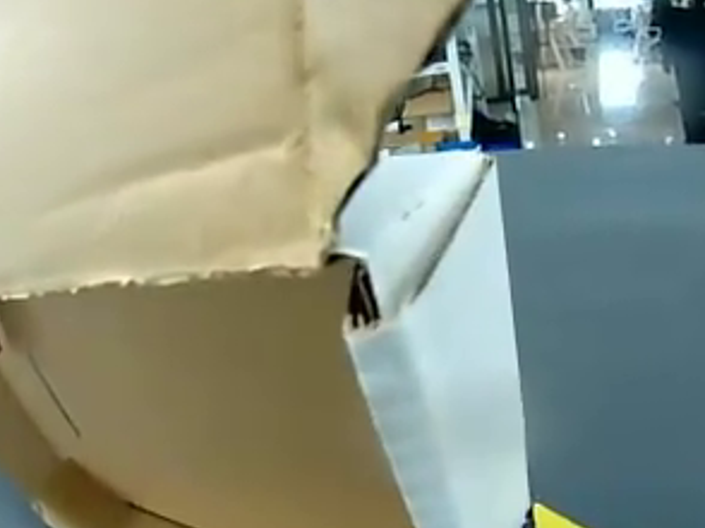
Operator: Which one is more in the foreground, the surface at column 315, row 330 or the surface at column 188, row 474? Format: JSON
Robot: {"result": "surface at column 315, row 330"}
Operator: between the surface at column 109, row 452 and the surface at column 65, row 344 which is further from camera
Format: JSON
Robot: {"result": "surface at column 109, row 452"}
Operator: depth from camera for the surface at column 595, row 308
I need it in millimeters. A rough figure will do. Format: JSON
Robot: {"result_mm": 243}
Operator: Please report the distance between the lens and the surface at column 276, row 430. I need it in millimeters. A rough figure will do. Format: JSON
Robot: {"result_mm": 114}
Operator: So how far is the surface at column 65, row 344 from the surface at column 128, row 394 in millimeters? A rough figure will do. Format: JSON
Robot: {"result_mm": 27}
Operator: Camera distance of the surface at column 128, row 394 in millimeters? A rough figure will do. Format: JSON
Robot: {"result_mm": 137}
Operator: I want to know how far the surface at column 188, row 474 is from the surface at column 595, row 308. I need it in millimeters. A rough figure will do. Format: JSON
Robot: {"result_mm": 211}
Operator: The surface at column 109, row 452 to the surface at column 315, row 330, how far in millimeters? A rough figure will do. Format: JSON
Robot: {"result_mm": 140}
